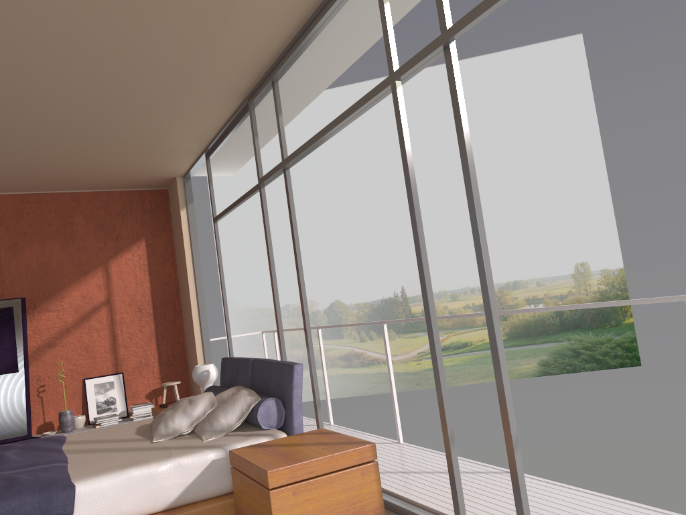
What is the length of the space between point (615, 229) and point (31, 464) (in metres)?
22.3

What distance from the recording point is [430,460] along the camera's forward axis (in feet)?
14.0

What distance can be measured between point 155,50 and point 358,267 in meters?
20.3

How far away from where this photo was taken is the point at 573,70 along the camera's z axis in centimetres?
2274

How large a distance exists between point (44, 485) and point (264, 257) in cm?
2231

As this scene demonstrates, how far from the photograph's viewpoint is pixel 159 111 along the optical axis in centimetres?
522

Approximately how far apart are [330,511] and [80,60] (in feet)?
11.0

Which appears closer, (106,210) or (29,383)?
(29,383)

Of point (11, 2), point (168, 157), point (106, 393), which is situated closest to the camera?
point (11, 2)

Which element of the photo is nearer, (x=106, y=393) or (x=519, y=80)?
(x=106, y=393)

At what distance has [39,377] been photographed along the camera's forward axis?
7024mm

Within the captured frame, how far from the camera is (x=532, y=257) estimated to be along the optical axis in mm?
22704

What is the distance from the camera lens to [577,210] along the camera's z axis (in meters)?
22.4

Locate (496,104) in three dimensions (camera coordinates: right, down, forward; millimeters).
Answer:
(6007, -6007, 23312)

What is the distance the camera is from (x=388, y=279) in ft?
78.4

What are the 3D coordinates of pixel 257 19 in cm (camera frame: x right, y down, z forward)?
(-55, -154, 386)

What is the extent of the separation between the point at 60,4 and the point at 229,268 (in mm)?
22383

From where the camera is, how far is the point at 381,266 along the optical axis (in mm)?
23978

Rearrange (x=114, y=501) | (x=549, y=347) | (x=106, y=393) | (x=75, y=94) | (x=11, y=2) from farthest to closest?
1. (x=549, y=347)
2. (x=106, y=393)
3. (x=75, y=94)
4. (x=11, y=2)
5. (x=114, y=501)

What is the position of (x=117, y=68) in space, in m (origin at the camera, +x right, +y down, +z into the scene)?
(-1.62, -1.36, 4.28)

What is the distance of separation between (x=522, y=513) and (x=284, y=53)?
3374 millimetres

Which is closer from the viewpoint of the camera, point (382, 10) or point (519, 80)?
point (382, 10)

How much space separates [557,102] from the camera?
2281 centimetres
